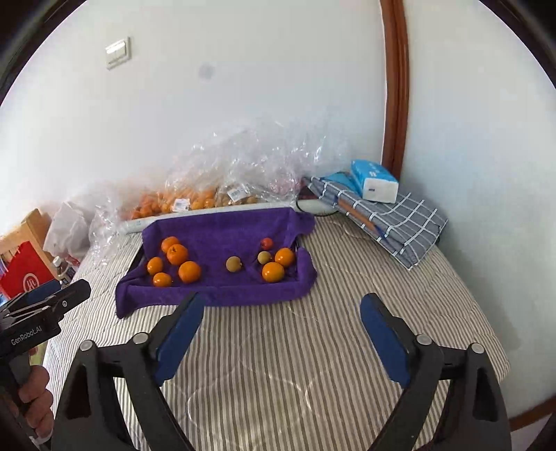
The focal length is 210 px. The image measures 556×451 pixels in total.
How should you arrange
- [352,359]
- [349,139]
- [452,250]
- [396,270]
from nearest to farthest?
[352,359] → [396,270] → [452,250] → [349,139]

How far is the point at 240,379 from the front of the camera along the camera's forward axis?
0.736 feet

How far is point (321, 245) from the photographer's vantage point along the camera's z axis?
41.4 cm

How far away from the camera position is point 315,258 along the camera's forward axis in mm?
388

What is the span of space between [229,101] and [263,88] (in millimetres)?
97

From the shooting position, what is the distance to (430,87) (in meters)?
0.35

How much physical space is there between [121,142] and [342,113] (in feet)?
2.19

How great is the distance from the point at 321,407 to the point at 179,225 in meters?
0.45

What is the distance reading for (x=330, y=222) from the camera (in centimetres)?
47.4

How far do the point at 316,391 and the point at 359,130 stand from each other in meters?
0.66

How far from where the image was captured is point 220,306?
1.030 ft

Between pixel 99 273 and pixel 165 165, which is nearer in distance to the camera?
pixel 99 273

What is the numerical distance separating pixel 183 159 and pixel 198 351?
1.579ft

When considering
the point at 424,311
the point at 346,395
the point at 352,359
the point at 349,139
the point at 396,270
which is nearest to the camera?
the point at 346,395

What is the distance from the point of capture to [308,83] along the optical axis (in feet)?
1.54

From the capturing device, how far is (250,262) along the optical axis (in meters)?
0.37

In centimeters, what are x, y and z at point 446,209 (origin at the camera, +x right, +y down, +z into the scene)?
(42.5, -7.1, 43.3)

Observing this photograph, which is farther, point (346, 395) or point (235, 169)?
point (235, 169)

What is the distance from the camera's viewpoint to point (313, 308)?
1.007 feet

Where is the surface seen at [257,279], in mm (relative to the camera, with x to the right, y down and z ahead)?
(-40, 70, 343)

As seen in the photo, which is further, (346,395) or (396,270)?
(396,270)

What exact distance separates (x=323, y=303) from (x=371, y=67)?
0.65 m

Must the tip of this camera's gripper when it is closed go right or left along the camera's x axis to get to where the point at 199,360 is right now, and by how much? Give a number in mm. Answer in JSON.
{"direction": "left", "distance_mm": 114}

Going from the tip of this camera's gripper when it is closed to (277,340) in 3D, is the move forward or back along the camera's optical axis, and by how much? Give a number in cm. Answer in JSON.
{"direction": "forward", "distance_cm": 14.0}

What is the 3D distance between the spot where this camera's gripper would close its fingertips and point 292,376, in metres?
0.17

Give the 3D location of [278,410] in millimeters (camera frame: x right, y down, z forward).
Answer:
(-4, 207, 192)

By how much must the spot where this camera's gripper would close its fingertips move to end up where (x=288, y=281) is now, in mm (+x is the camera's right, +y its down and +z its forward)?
(10, 35, 209)
